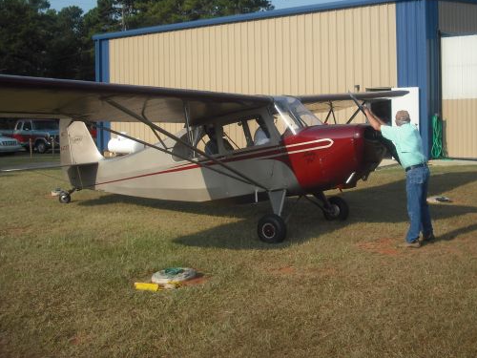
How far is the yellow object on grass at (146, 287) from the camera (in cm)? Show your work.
Edges: (134, 285), (160, 287)
Real size ≈ 27.7 cm
Size in pixels = √((160 − 134)² + (287 − 285)²) = 26 px
Focal length ≈ 510 px
Depth = focal length × real size ÷ size in pixels = 510 × 27.7 ÷ 26 = 543.3 cm
